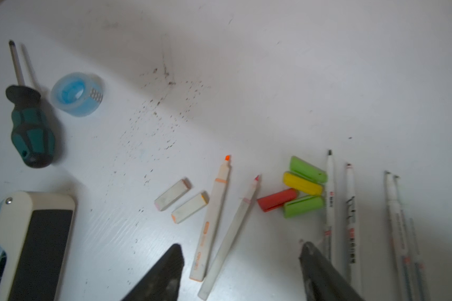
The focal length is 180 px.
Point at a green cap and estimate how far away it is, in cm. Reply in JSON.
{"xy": [300, 167], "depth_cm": 19.6}
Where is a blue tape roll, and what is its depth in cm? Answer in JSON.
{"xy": [76, 92], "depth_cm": 23.9}
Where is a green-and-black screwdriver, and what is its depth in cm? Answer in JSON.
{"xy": [32, 135], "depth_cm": 19.6}
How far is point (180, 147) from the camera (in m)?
0.22
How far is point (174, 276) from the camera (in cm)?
8.3
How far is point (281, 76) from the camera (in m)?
0.24
